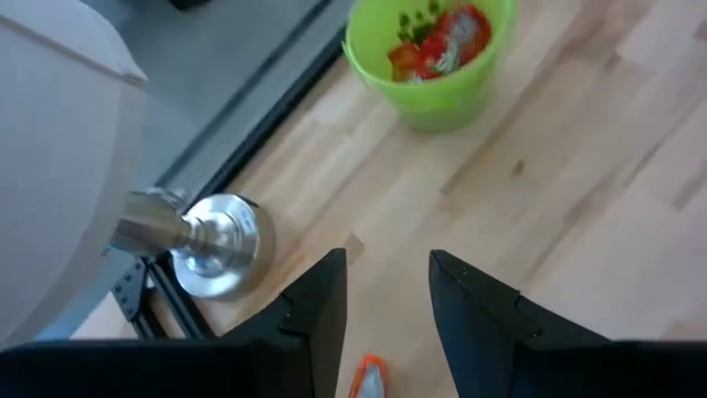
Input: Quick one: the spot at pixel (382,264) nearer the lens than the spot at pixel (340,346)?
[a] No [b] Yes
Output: a
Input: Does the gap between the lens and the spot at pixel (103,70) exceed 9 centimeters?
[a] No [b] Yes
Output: b
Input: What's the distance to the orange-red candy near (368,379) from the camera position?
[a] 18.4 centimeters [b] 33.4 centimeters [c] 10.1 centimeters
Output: b
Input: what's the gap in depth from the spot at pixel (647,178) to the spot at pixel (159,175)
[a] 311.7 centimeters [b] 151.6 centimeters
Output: b
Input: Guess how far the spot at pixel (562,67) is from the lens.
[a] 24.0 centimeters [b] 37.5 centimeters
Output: b
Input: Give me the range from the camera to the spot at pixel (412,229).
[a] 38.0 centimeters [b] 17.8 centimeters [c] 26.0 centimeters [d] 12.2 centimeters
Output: a
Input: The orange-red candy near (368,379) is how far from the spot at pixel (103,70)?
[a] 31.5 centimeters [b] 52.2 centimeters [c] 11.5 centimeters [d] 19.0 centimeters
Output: a
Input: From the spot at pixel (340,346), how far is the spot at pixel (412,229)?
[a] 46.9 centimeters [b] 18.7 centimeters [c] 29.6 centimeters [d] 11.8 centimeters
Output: c
